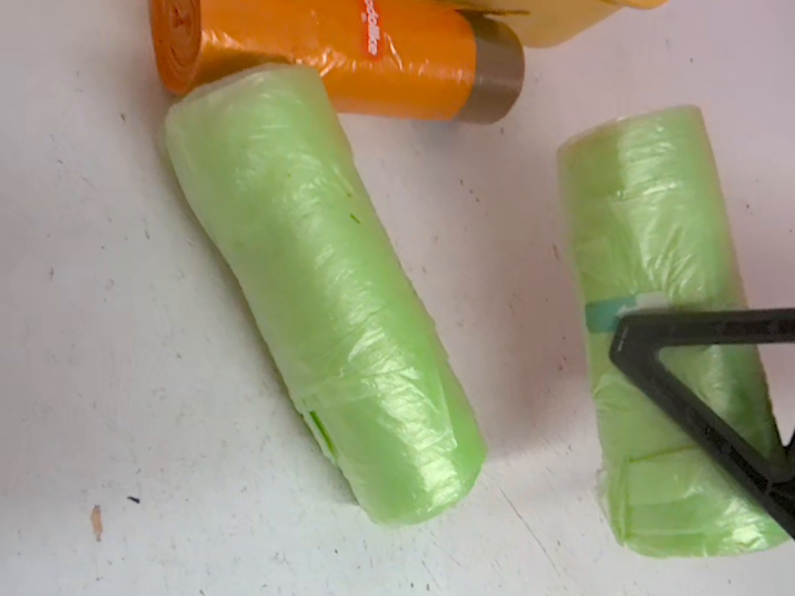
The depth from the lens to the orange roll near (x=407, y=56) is 27.9 centimetres.
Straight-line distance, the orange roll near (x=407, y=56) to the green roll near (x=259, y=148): 8.6 centimetres.
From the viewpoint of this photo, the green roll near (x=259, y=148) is 22.3 centimetres away.
